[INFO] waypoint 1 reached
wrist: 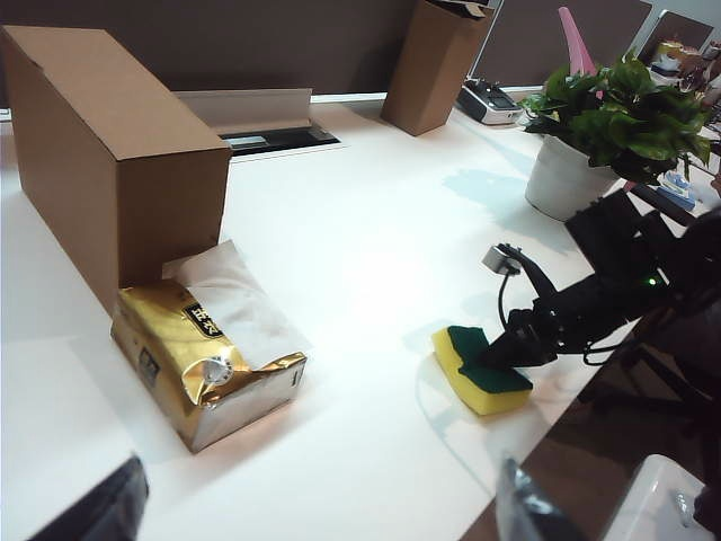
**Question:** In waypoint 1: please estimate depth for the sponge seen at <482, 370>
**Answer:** about 52.9 cm

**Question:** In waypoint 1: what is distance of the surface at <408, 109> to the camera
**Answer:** about 105.2 cm

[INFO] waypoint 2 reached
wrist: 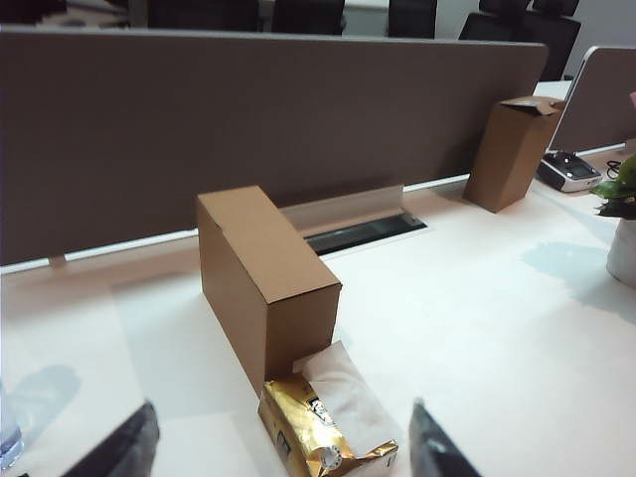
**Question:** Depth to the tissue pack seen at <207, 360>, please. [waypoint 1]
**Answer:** about 38.4 cm

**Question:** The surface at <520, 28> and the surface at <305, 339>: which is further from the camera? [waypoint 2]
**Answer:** the surface at <520, 28>

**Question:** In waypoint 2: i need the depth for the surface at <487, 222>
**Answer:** about 104.2 cm

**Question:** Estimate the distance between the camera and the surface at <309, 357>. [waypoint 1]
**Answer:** about 50.0 cm

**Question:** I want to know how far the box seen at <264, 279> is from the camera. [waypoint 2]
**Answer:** about 48.7 cm

